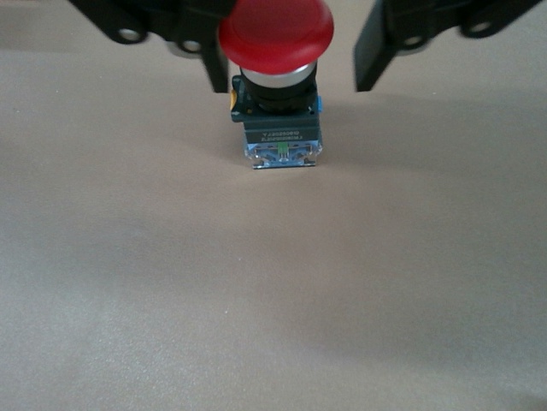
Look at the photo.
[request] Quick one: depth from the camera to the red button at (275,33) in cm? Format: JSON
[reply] {"result_cm": 10.6}
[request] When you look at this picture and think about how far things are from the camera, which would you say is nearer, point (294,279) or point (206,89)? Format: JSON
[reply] {"result": "point (294,279)"}
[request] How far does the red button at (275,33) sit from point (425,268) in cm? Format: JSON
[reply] {"result_cm": 11.4}
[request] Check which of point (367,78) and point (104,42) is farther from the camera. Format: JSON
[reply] {"result": "point (104,42)"}
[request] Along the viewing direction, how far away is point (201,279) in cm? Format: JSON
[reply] {"result_cm": 15.1}
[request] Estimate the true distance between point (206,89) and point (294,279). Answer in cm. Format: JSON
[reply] {"result_cm": 12.2}
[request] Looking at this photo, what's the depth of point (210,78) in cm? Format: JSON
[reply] {"result_cm": 14.2}
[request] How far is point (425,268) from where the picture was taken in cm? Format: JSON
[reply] {"result_cm": 14.6}
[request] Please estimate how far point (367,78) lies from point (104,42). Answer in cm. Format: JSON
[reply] {"result_cm": 17.9}
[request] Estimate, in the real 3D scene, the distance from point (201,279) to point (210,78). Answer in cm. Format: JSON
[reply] {"result_cm": 8.9}
